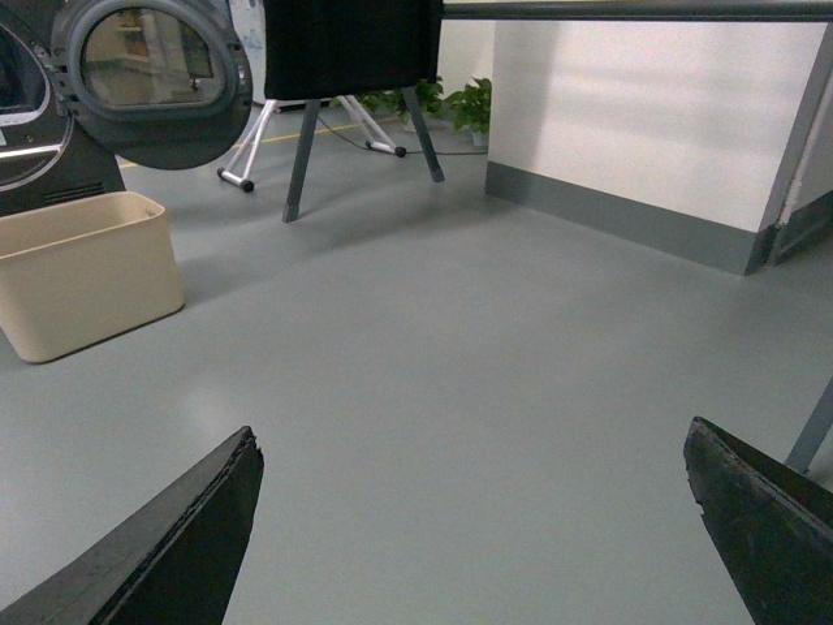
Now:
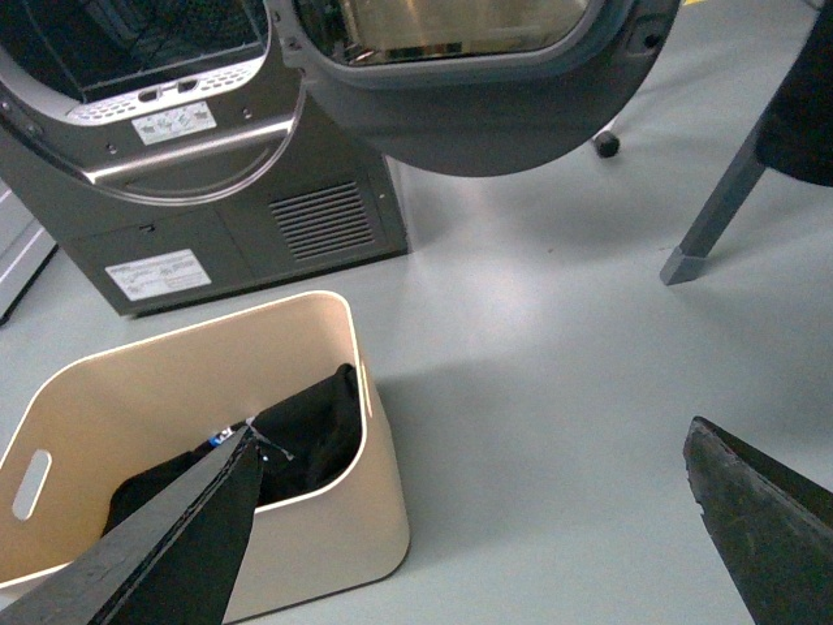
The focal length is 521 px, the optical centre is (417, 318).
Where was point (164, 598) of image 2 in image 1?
on the gripper
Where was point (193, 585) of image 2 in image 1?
on the gripper
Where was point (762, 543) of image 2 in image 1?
on the gripper
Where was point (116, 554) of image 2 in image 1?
on the gripper
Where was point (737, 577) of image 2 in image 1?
on the gripper
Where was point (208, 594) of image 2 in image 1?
on the gripper
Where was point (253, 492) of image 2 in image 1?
on the gripper
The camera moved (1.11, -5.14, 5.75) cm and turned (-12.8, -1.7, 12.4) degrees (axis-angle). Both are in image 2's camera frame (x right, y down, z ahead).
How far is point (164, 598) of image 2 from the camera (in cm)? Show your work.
Match in image 1: it moves with the camera, so can't triangulate
Depth: about 6.9 cm
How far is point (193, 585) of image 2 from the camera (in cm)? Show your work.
Match in image 1: it moves with the camera, so can't triangulate
Depth: about 7.5 cm
